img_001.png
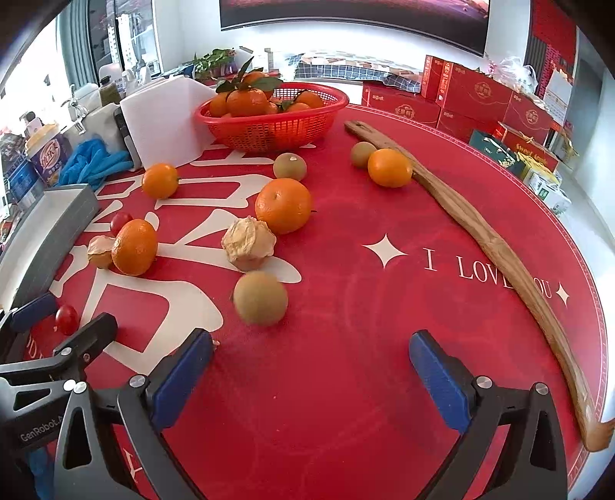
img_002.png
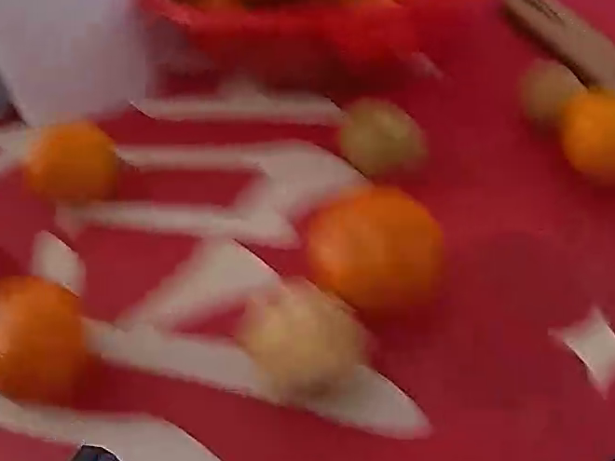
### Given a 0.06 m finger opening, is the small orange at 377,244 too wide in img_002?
Nope.

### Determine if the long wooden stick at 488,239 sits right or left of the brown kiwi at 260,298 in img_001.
Right.

